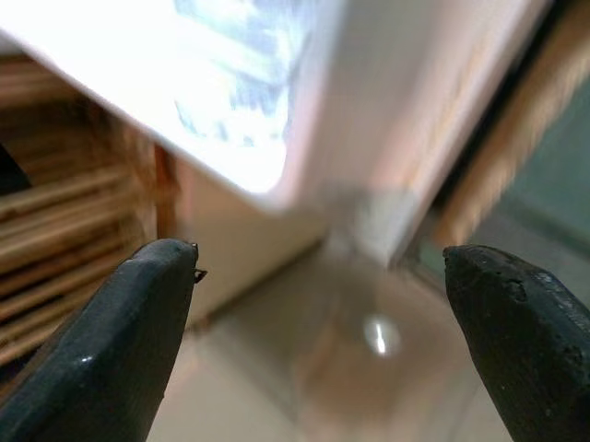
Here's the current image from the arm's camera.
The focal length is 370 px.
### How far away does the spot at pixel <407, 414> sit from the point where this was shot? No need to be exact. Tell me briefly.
It's about 81 cm away.

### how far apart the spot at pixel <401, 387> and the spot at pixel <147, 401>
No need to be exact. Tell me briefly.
89 cm or so.

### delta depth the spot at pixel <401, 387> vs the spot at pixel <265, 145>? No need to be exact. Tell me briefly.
About 66 cm.

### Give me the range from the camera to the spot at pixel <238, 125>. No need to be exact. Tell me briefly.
Looks like 19 cm.

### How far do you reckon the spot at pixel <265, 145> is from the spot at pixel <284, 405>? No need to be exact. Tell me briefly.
Somewhere around 75 cm.

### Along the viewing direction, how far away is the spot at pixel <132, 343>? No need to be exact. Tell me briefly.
Estimated at 6 cm.

